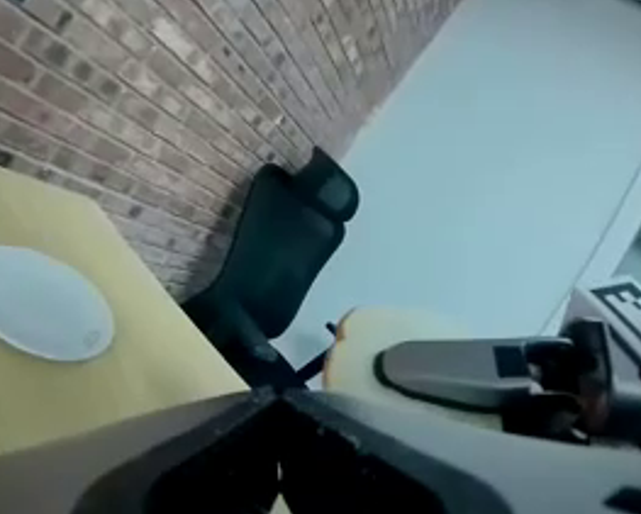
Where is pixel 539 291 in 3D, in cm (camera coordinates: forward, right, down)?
(132.9, 83.5, 14.5)

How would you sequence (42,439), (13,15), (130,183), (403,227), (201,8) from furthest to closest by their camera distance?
(403,227), (130,183), (201,8), (13,15), (42,439)

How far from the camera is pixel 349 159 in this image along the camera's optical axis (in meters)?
1.630

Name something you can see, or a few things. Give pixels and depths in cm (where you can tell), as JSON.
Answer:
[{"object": "plate", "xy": [35, 303], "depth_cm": 29.9}, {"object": "bread", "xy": [376, 344]}]

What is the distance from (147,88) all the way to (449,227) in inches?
47.50

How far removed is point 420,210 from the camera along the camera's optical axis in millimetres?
1505

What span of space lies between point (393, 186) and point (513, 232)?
520 millimetres

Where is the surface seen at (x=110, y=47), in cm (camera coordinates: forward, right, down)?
(60.0, -42.5, -42.3)

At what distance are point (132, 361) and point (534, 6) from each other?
2.133m

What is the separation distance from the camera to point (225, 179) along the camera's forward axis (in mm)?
1144

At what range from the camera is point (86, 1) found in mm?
502

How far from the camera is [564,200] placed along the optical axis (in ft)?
4.382

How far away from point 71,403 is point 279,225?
3.249ft

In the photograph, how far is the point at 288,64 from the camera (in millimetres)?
1018

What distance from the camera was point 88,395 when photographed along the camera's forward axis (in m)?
0.276

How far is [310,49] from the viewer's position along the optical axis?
3.429 ft

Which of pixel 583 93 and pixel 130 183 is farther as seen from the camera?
pixel 583 93

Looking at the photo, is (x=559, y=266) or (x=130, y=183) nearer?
(x=130, y=183)
